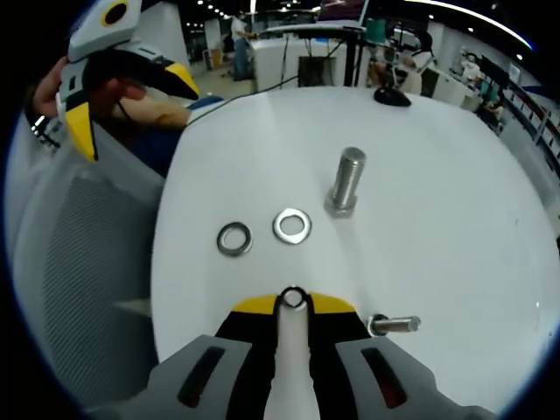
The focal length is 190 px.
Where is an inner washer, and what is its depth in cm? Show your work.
Location: (296, 238)
Edges: (279, 239), (305, 213)
Size in the image = sqrt((305 - 279)^2 + (239 - 213)^2) = 37 px
Actual size ≈ 3.5 cm
Depth = focal length * actual size / size in the image = 190 * 3.5 / 37 = 18.0 cm
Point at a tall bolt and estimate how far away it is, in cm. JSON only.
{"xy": [341, 200], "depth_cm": 16.0}
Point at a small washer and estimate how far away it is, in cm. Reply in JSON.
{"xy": [232, 227], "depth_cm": 17.5}
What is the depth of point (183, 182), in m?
0.219
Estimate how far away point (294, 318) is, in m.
0.127
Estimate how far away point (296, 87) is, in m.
1.643
